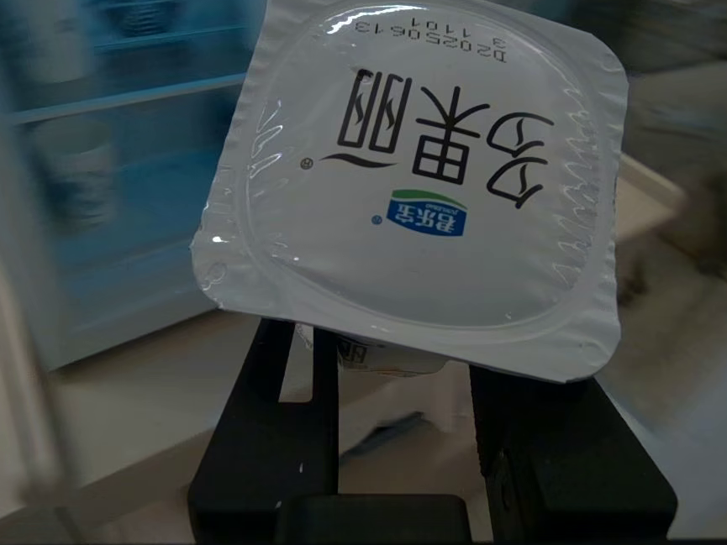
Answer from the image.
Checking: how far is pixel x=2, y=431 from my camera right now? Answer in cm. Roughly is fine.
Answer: 41
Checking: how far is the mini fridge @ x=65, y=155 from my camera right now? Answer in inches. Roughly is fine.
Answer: 19
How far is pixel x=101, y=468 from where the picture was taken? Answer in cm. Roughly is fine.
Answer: 43
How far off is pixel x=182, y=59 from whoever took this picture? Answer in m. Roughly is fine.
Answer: 0.54
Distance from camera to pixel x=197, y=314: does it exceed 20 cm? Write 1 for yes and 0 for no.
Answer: 1
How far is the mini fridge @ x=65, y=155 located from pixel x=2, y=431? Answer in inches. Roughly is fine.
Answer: 9
